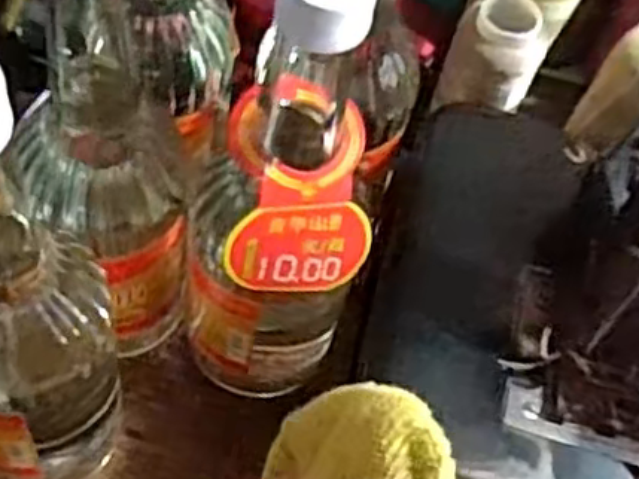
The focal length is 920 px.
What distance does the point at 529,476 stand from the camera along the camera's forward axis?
345mm

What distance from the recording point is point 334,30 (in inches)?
10.84

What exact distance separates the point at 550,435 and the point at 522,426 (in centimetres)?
1.1

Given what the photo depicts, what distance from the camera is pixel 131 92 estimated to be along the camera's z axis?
13.63 inches

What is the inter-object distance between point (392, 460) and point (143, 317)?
0.806 feet

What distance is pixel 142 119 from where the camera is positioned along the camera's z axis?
0.36 metres

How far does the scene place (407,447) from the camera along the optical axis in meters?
0.20

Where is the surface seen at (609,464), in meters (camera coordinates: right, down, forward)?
(0.106, 0.084, 0.350)

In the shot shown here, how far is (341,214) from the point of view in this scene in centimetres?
34.5

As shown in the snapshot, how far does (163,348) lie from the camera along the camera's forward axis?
47.3cm

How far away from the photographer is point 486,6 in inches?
17.96

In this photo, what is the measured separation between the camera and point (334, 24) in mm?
274

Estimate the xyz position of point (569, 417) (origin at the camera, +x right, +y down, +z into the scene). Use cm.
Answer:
(9.3, 6.8, 35.9)

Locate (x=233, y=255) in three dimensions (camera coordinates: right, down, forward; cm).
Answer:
(-3.3, 0.6, 34.1)
